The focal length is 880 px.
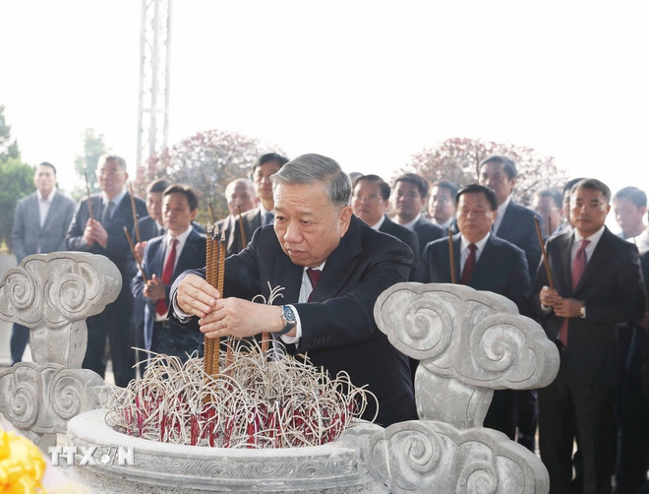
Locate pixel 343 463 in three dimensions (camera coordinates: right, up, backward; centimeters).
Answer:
(5, -58, -235)

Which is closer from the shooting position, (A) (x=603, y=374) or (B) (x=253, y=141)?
(A) (x=603, y=374)

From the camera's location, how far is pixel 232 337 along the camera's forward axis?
2.77m

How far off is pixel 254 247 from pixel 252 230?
306cm

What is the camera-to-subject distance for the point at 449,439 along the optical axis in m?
2.44

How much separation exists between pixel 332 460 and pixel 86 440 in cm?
67

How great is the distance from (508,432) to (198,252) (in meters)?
2.45

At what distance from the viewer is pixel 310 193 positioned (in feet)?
8.85

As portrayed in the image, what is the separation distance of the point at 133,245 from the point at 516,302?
10.8 ft

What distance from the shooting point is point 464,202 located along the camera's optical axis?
5.58m

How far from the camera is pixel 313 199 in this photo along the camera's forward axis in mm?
2703

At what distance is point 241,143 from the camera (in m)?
13.8

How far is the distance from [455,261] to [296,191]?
3.02 meters

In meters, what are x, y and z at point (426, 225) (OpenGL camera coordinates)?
(0.80, 0.17, -6.88)

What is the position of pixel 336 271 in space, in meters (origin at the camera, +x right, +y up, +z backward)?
(0.04, -0.08, -2.91)

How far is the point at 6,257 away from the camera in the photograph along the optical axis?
1584cm

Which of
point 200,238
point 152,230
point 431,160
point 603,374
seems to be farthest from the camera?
point 431,160

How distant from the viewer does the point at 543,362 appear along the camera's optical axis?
2.22 m

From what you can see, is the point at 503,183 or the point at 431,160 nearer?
the point at 503,183

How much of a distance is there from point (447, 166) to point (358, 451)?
1147cm

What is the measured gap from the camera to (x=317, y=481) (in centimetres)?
226

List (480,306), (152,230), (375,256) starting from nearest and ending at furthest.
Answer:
(480,306)
(375,256)
(152,230)

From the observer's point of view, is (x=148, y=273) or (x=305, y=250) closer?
(x=305, y=250)
